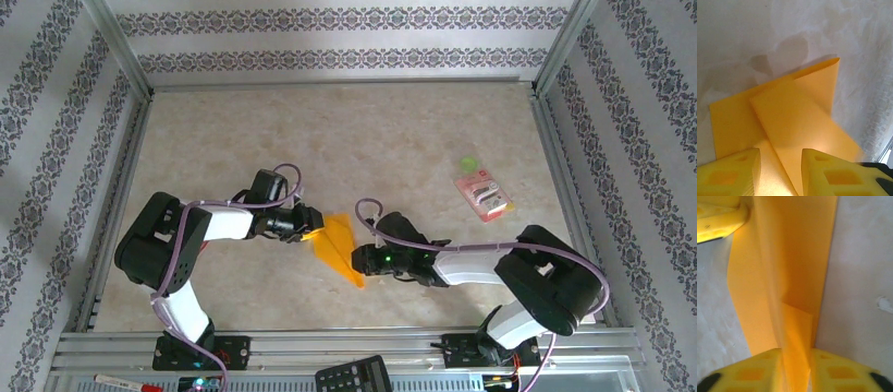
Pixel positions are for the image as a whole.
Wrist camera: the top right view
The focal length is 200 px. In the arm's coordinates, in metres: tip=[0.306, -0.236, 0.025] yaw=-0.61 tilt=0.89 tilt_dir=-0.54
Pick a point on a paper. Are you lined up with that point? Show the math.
Paper: pixel (792, 119)
Spot straight below the gripper: (765, 148)
Offset right in the picture ≈ 0.020 m
Offset up in the picture ≈ 0.008 m
Picture right, in the arm's axes = (cos(yaw), sin(yaw)) = (cos(-0.61), sin(-0.61)) = (0.820, -0.573)
Picture up, in the arm's axes = (-sin(yaw), cos(yaw)) = (0.573, 0.820)
Move = offset right × picture right + offset up × picture up = 0.020 × (0.820, -0.573) + 0.008 × (0.573, 0.820) = (0.021, -0.005) m
Goal = tip + move = (0.306, -0.236) + (0.021, -0.005) = (0.327, -0.241) m
Distance to move = √(0.021² + (-0.005)²) = 0.022 m
Lined up (within 0.02 m)? 0.022 ≥ 0.02, so no
